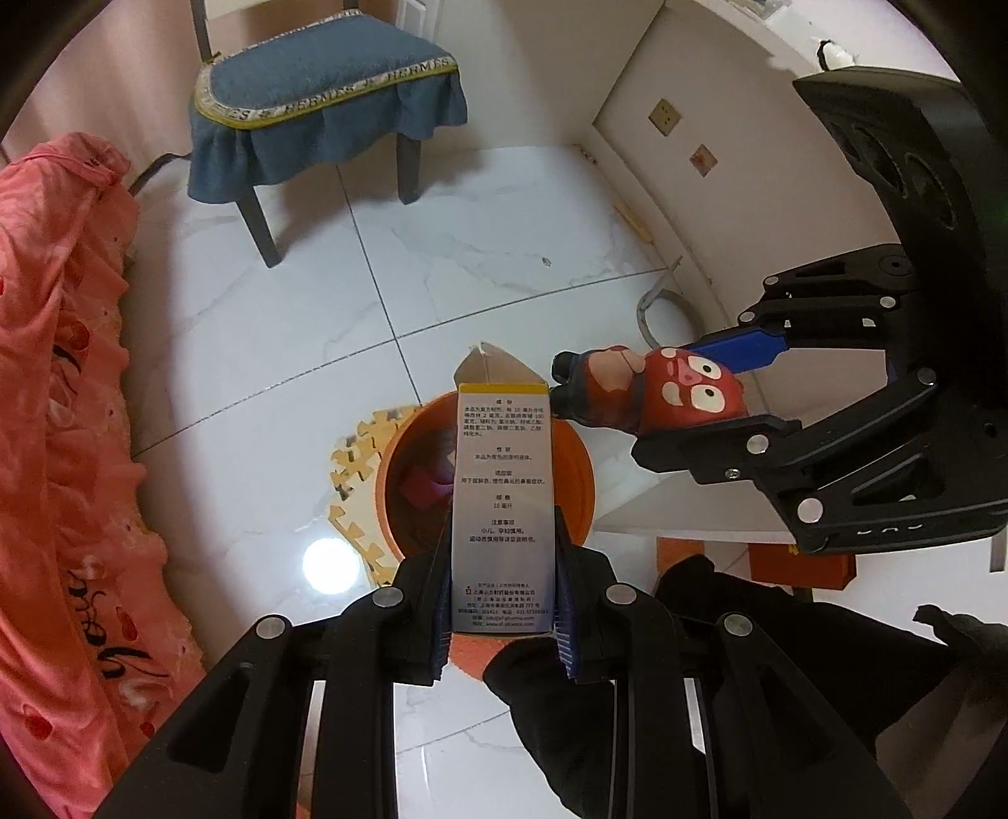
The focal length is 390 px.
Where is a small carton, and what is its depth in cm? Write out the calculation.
Position in the image: (502, 501)
Edges: (454, 488), (552, 488)
Span in the image = 552 - 454 = 98 px
True span ≈ 2.3 cm
Distance from the camera = focal length * true span / span in the image = 390 * 2.3 / 98 = 9.2 cm
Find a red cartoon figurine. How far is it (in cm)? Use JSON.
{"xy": [617, 388], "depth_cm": 12.4}
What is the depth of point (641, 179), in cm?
80.7
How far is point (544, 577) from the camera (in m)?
0.083
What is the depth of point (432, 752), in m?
0.551
